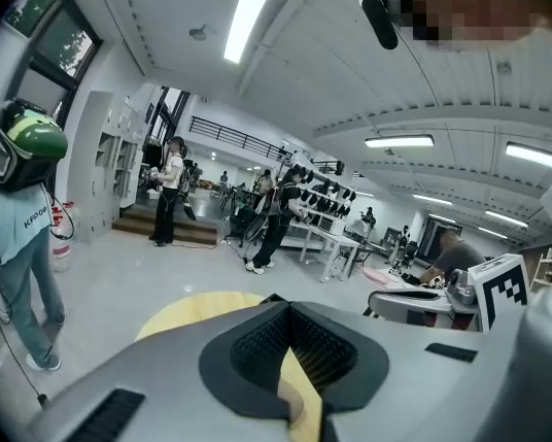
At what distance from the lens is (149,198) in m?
3.091

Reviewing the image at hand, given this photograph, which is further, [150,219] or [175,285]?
[150,219]

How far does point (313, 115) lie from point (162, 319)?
11.688 ft

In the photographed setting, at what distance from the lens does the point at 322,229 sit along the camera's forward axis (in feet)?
9.152

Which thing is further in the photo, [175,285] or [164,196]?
[164,196]

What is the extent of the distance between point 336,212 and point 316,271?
1.646 meters

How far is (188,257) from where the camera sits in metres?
2.047

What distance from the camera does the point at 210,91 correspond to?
96.36 inches

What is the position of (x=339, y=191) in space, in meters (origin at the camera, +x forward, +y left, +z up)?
(3.516, -1.511, 0.730)

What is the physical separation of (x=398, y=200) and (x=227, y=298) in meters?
5.450

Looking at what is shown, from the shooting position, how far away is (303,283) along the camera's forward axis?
222.5cm

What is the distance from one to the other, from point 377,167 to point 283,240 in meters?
3.248

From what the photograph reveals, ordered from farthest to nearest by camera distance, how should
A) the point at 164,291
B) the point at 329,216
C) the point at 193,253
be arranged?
1. the point at 329,216
2. the point at 193,253
3. the point at 164,291

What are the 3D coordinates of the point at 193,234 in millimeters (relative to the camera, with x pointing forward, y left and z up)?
(2592, 1455, -228)

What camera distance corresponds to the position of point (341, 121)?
8.401ft

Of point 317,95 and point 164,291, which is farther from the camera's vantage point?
point 317,95

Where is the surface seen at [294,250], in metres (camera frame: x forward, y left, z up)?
(3.533, -0.410, -0.694)

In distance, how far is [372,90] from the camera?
1485 millimetres

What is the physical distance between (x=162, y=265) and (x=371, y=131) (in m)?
3.945

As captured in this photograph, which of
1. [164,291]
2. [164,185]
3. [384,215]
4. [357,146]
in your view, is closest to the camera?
[164,291]

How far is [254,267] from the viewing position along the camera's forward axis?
87.78 inches

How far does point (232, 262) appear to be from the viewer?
229.9 centimetres

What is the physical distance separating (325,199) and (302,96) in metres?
2.167
